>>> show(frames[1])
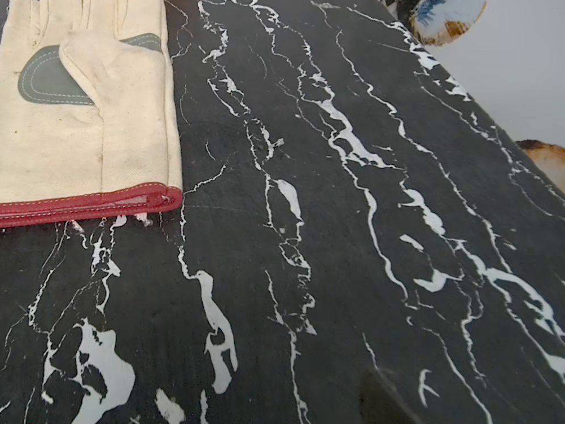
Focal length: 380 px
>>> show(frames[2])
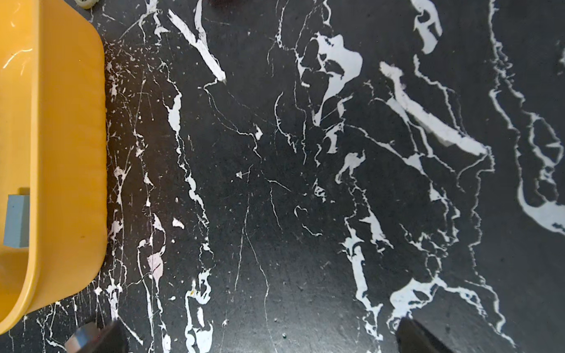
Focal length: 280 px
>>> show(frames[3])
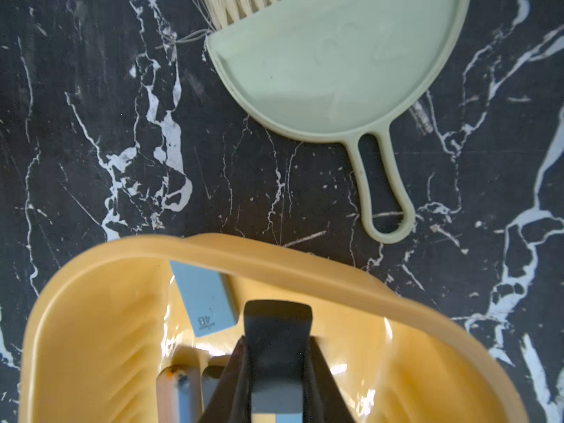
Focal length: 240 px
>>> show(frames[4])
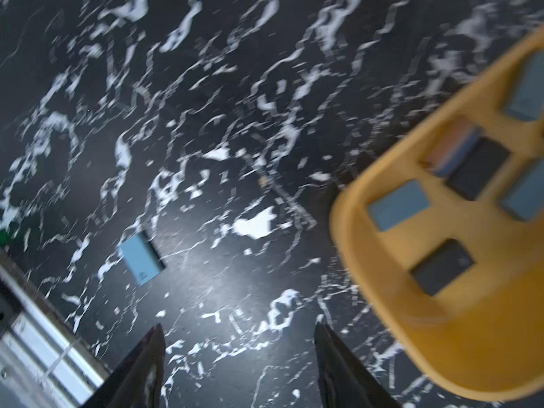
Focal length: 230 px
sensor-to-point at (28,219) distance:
21.4 centimetres
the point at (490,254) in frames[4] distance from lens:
22.4 centimetres
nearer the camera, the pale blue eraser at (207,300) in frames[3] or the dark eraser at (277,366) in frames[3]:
the dark eraser
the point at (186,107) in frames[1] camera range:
25.3 centimetres
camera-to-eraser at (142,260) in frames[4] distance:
21.0 centimetres
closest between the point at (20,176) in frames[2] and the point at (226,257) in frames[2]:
the point at (226,257) in frames[2]
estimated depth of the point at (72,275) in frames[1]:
17.5 centimetres
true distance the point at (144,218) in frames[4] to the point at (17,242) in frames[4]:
15.3 centimetres
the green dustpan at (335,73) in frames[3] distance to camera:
11.3 centimetres
